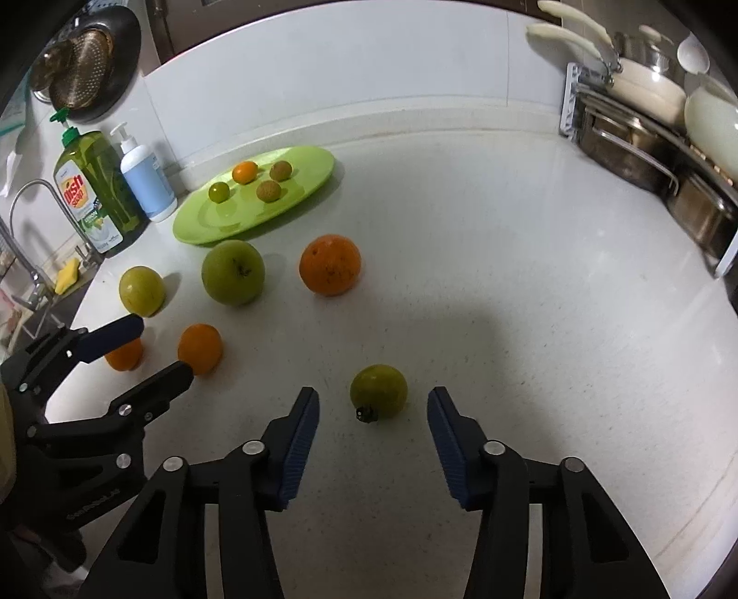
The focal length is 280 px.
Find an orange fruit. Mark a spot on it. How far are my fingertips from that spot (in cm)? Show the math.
Where the fingertips would meet: pixel (375, 395), depth ~ 12.9 cm
Orange fruit: pixel (331, 258), depth ~ 17.3 cm
Forward = object depth - fingertip depth = 17.3 - 12.9 = 4.4 cm
Right of the fingertips ~ -2.7 cm
Down from the fingertips ~ -7.3 cm
Straight-line distance = sqrt(forward**2 + right**2 + down**2) = sqrt(4.4**2 + (-2.7)**2 + (-7.3)**2) = 8.9 cm
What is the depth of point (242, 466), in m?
0.065
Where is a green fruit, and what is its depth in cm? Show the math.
Pixel: (377, 387)
Edges: (350, 398), (406, 385)
Size in pixels = sqrt((406 - 350)**2 + (398 - 385)**2) = 57 px
Real size ~ 2.8 cm
Distance from the camera = focal length * real size / size in pixels = 280 * 2.8 / 57 = 13.8 cm
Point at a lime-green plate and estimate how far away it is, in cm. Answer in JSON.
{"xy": [203, 221], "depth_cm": 29.0}
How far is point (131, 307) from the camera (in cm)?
19.1
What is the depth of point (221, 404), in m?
0.158
